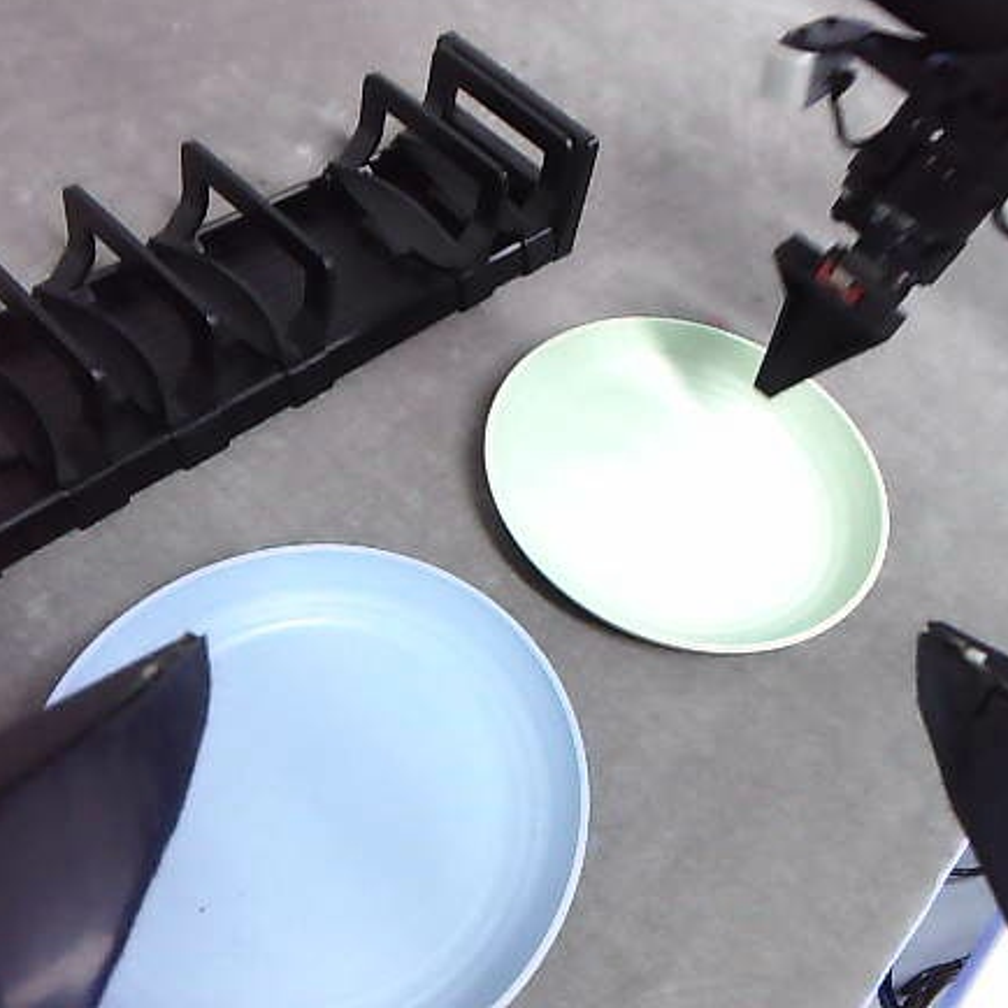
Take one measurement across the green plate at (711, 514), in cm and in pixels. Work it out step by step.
Real size: about 20.2 cm
Opposite edges: (514, 370), (857, 602)
Apparent size = sqrt((857 - 514)^2 + (602 - 370)^2) = 414 px
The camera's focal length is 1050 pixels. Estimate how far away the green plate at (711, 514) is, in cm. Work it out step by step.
Depth = focal length * real size / apparent size = 1050 * 20.2 / 414 = 51.2 cm
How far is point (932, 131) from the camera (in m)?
0.432
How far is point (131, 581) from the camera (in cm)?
44.1
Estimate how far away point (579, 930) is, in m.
0.389
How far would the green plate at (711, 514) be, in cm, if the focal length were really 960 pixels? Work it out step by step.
Depth = focal length * real size / apparent size = 960 * 20.2 / 414 = 46.8 cm
